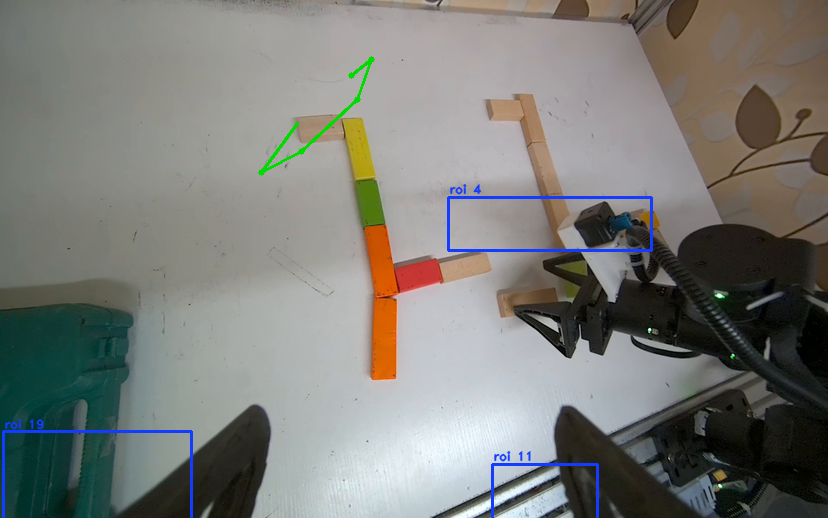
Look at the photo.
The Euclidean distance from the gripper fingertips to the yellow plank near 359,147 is 37 centimeters.
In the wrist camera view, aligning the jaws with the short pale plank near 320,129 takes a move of 13 centimeters to the left and 6 centimeters up.
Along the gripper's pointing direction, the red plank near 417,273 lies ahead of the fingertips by 26 centimeters.
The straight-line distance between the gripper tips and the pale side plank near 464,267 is 31 centimeters.
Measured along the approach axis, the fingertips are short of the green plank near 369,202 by 31 centimeters.
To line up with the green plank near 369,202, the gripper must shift left.
